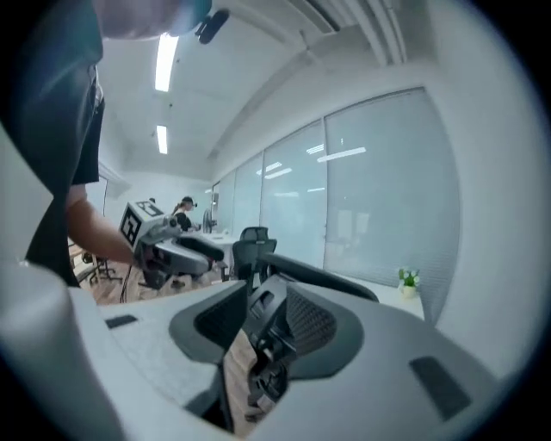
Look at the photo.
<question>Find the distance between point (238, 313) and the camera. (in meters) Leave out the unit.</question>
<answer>0.089</answer>
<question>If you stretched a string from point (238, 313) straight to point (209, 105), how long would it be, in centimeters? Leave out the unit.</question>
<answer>332.1</answer>
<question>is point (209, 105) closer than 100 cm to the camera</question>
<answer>No</answer>
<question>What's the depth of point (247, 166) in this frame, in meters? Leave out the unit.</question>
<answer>2.493</answer>
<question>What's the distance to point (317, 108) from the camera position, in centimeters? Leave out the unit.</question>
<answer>125.9</answer>
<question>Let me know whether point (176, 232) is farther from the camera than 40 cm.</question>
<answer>No</answer>
